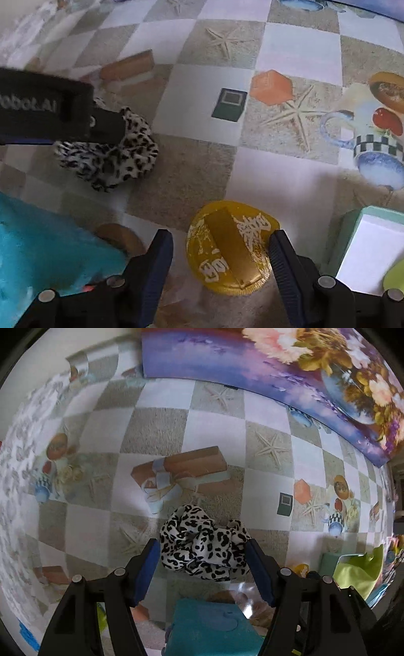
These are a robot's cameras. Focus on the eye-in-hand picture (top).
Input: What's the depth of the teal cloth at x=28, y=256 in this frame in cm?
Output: ~7.6 centimeters
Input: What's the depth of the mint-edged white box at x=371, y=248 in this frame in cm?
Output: ~11.3 centimeters
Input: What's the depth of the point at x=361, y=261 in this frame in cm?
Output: ~11.2 centimeters
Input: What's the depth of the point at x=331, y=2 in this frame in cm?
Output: ~18.2 centimeters
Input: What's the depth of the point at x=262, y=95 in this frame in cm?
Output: ~16.4 centimeters
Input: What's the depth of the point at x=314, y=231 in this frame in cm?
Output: ~12.9 centimeters
